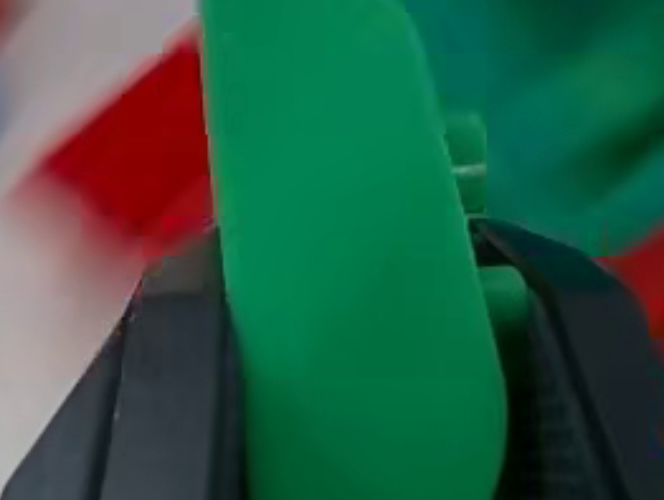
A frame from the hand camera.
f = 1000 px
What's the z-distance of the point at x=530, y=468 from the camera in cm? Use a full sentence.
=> Along the camera's viewing axis, the point at x=530, y=468 is 7.5 cm out.
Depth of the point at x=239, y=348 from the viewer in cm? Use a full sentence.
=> By my estimate, the point at x=239, y=348 is 7.3 cm from the camera.
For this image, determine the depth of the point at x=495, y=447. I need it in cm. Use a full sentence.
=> The depth of the point at x=495, y=447 is 7.1 cm.
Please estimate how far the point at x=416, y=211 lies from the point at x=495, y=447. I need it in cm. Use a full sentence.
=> In the real scene, the point at x=416, y=211 and the point at x=495, y=447 are separated by 1.9 cm, point to point.
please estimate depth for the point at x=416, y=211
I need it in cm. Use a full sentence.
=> The camera sees the point at x=416, y=211 at a depth of 7.8 cm.
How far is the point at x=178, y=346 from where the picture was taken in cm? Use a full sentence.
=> By my estimate, the point at x=178, y=346 is 7.1 cm from the camera.
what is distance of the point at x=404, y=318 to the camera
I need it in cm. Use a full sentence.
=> The point at x=404, y=318 has a depth from the camera of 7.4 cm.
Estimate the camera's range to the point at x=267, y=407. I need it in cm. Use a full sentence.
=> Measured from the camera, the point at x=267, y=407 is 7.1 cm away.
